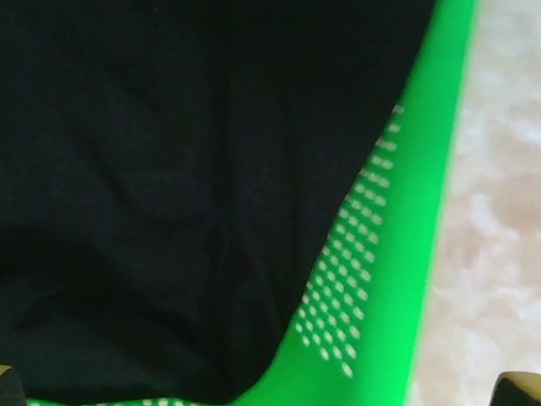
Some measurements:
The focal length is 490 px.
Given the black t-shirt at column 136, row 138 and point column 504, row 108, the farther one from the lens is point column 504, row 108.
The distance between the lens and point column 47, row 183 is 0.201 m.
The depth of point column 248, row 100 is 0.209 m.
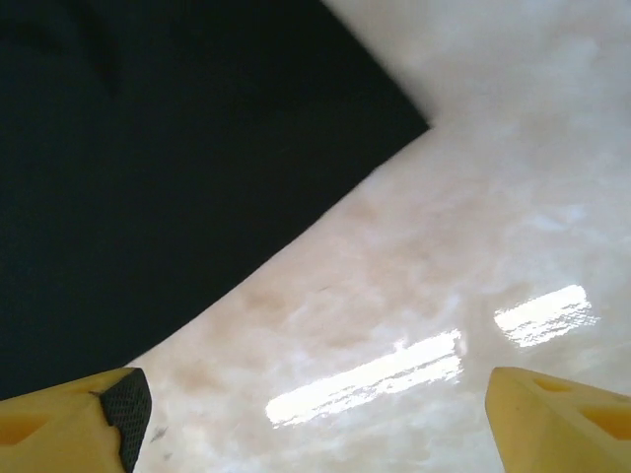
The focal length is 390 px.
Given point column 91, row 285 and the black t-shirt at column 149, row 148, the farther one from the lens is point column 91, row 285.
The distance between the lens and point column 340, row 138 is 0.162 m.
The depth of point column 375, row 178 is 0.164 m.
